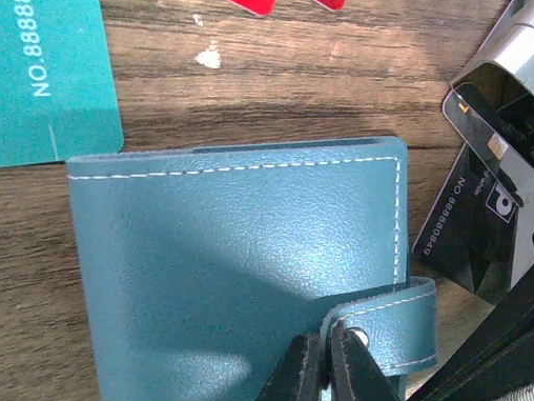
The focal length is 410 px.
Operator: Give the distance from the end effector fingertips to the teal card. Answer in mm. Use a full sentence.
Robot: The distance separating the teal card from the fingertips is 74 mm.
